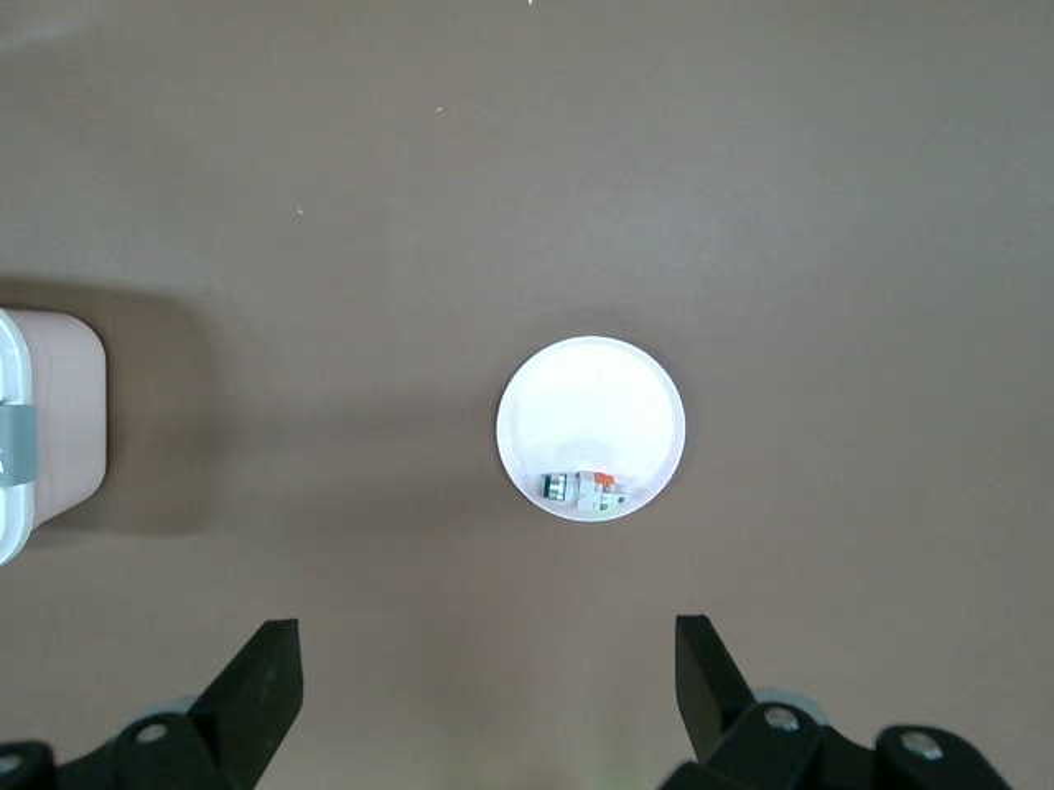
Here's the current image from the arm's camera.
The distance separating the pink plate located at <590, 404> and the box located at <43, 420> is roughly 48.0 centimeters.
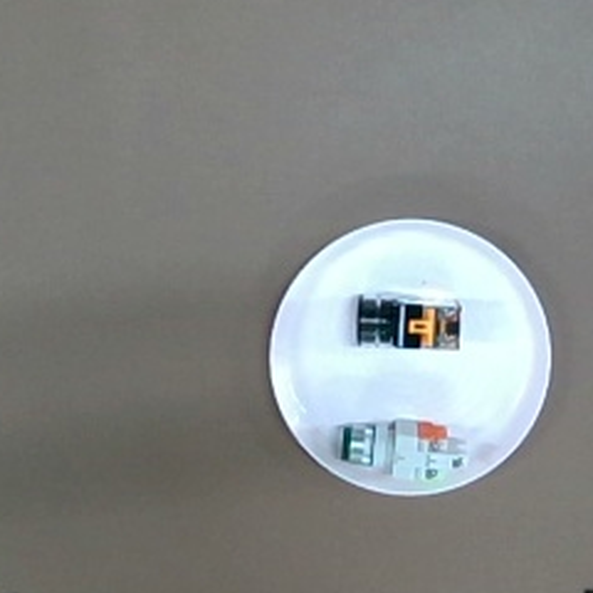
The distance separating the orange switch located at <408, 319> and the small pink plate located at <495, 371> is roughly 7.4 centimeters.
